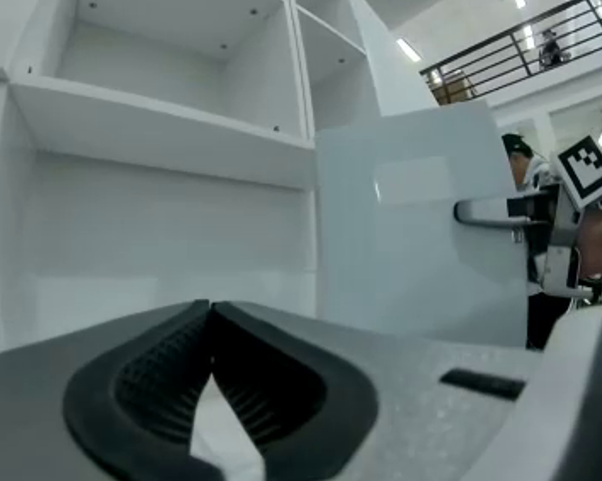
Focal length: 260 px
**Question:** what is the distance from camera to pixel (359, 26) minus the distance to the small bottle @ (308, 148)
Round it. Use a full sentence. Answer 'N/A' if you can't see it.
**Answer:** N/A

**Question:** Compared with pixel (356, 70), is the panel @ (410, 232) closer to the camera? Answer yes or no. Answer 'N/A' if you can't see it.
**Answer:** yes

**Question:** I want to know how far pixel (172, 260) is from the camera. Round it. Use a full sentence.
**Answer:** From the viewpoint of this photo, pixel (172, 260) is 47 cm away.

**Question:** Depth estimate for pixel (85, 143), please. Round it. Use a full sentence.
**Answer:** The camera's distance to pixel (85, 143) comes out to 27 cm.

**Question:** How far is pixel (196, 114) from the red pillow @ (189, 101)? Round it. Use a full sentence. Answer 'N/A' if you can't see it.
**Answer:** N/A

